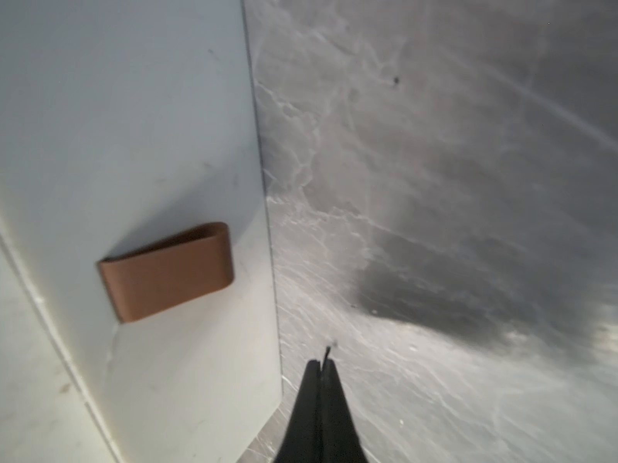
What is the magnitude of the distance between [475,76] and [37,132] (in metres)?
0.107

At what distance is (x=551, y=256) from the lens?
0.207ft

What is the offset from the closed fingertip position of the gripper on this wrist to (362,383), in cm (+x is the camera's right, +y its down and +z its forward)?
(2.1, 1.7, 2.5)

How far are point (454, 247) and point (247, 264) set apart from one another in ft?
0.280

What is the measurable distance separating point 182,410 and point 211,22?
142mm

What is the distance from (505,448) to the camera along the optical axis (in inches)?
3.49

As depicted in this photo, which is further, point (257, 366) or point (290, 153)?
point (257, 366)

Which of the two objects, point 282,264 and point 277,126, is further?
point 282,264

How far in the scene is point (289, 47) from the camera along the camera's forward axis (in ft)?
0.287

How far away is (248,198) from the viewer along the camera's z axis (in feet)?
0.369

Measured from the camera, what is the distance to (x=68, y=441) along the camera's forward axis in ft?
0.284

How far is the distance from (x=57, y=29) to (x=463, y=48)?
0.317ft

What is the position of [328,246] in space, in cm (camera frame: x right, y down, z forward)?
(0.8, 0.6, 10.6)

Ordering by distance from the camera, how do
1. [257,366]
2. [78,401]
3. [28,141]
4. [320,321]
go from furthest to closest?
[257,366]
[320,321]
[78,401]
[28,141]

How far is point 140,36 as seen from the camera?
0.074 m

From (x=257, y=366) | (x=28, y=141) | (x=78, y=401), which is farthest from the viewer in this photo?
(x=257, y=366)

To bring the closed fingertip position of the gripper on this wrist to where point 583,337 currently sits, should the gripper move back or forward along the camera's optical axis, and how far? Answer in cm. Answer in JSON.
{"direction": "back", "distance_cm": 3.1}

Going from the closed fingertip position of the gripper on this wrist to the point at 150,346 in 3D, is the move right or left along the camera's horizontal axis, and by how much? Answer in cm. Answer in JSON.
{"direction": "left", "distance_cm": 6.3}

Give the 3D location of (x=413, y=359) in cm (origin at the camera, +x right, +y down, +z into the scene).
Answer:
(4.1, 4.6, 9.9)

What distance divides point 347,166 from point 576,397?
0.299ft

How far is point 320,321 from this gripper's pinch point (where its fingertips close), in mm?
30

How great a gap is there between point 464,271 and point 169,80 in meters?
0.106

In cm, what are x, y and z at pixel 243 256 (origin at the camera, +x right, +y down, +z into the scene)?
(-2.9, 1.0, 11.8)

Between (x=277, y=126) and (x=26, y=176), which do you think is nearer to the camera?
(x=26, y=176)

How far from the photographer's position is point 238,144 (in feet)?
0.339

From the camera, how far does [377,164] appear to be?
3.25 inches

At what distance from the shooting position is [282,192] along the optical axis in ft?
0.367
